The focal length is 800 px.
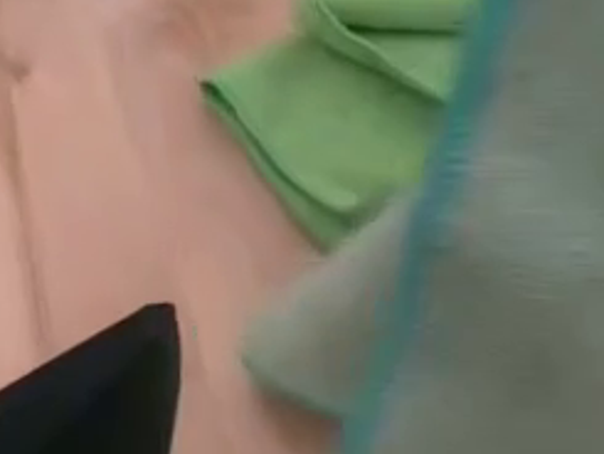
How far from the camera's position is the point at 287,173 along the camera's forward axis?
12.20 inches

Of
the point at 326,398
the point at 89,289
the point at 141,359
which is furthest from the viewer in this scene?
the point at 89,289

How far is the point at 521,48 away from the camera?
0.431 ft

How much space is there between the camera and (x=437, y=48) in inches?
13.61

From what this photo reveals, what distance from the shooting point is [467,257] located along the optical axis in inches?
5.58

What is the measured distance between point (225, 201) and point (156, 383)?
0.715ft

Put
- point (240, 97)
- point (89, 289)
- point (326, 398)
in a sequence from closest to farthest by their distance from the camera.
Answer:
point (326, 398) < point (89, 289) < point (240, 97)

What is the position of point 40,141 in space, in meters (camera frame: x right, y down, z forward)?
(-0.112, -0.037, 0.344)

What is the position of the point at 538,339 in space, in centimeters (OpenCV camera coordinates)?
(4.3, 2.0, 14.4)

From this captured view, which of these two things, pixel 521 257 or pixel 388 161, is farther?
pixel 388 161

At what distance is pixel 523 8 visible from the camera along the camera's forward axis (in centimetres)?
13.0

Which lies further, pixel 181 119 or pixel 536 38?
pixel 181 119

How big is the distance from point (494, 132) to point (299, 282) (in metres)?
0.15

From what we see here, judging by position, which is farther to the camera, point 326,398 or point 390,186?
point 390,186

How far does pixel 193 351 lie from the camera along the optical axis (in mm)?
267

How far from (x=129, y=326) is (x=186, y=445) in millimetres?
160

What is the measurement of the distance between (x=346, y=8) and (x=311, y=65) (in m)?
0.03

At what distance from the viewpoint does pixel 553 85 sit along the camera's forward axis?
133 mm

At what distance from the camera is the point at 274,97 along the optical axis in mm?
341

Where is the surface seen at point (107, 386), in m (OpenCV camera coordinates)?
(-0.019, 0.016, 0.080)

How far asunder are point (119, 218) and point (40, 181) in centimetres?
4.4

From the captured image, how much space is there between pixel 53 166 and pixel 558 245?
24.7 cm

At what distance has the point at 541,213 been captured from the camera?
0.450 ft
